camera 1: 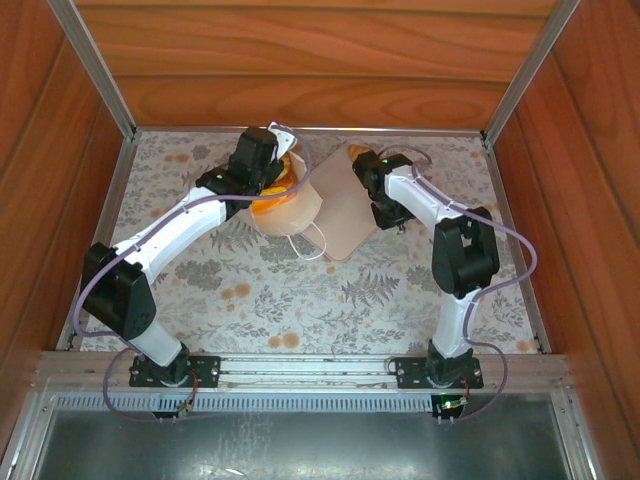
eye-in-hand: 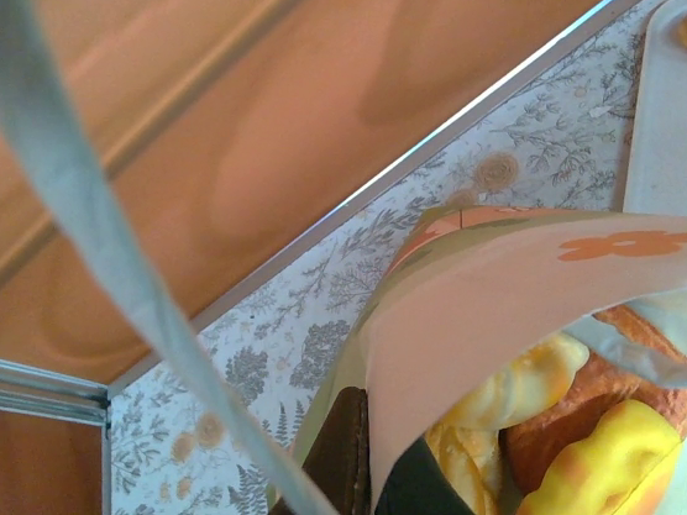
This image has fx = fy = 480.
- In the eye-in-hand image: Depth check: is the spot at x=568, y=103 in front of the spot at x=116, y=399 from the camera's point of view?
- Yes.
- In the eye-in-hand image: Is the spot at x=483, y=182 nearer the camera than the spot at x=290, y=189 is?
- Yes.
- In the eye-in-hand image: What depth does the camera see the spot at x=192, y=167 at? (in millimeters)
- About 446 millimeters.
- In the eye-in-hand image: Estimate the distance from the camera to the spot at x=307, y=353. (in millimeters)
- About 446 millimeters.
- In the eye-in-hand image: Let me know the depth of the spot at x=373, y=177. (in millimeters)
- About 501 millimeters.
